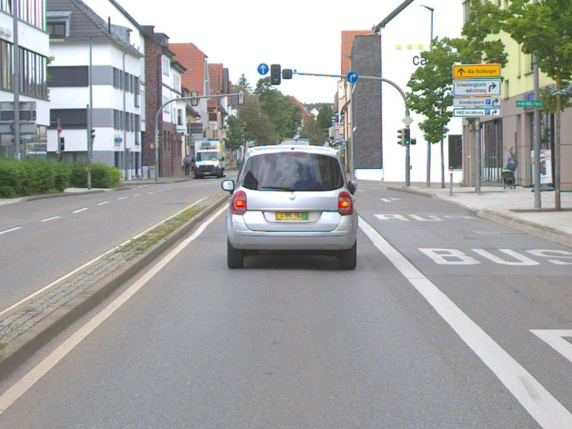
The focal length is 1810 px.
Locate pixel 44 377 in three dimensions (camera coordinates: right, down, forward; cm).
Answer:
(-159, 106, 1196)

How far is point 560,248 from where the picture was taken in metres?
28.0

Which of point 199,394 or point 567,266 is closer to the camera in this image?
point 199,394

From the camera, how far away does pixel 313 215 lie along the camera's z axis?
2192cm

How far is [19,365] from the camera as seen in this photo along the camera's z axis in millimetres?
11826

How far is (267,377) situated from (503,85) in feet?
158

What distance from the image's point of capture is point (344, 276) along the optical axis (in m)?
21.6

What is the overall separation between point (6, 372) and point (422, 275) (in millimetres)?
11137

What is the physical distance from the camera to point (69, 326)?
14.4 m

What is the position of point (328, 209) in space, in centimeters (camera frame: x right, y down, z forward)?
(52, -6, 2203)

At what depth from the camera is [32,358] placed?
1242cm

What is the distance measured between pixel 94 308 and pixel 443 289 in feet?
16.7

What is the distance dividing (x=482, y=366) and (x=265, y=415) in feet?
9.05

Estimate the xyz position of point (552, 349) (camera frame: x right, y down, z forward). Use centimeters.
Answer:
(207, 104, 1405)

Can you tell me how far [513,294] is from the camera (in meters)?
19.3

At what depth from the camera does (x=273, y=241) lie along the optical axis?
22.0 metres

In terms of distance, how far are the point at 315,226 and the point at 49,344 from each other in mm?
8911

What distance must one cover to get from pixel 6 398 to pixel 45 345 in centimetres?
216

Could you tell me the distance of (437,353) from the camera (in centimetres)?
1368
